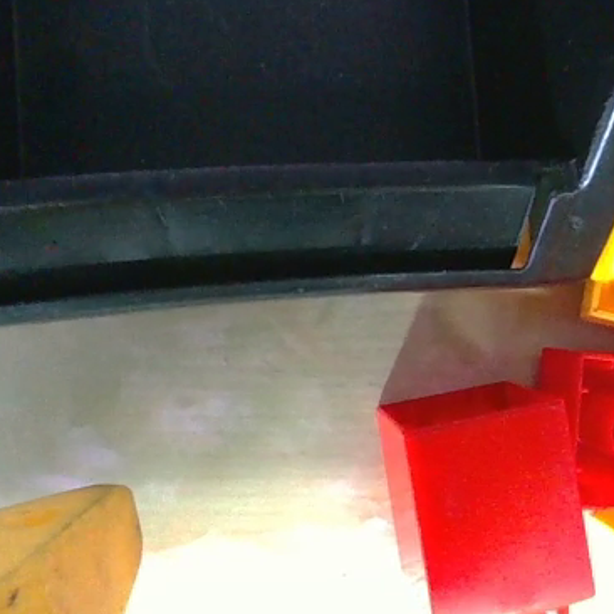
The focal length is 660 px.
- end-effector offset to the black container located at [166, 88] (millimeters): 55 left; 38 up; 74 forward
